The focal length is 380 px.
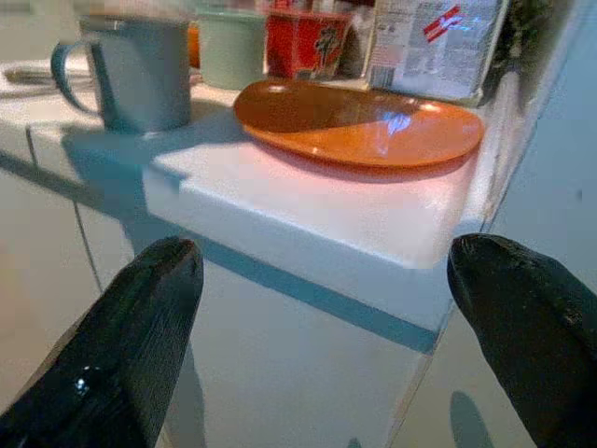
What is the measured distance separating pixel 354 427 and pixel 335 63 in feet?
1.415

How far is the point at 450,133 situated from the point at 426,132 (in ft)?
0.068

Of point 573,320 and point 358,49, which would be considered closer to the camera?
point 573,320

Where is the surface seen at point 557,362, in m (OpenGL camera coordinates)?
(0.045, -0.024, -0.064)

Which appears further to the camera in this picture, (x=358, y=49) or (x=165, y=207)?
(x=358, y=49)

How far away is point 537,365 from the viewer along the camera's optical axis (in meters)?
0.069

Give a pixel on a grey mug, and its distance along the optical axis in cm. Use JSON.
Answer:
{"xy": [141, 76], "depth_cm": 28.1}

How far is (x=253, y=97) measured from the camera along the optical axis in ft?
1.223

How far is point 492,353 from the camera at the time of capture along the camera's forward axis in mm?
84

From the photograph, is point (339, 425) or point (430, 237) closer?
point (430, 237)

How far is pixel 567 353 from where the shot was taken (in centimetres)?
6.2

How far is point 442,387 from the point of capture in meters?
0.205

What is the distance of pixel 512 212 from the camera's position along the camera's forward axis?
0.146 m

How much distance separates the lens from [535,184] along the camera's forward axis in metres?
0.137

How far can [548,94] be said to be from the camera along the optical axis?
0.123m

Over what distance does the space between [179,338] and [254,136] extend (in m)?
0.219

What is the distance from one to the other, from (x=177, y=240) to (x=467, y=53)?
423mm

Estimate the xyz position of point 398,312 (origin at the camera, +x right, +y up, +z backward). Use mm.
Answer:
(51, -46, -189)
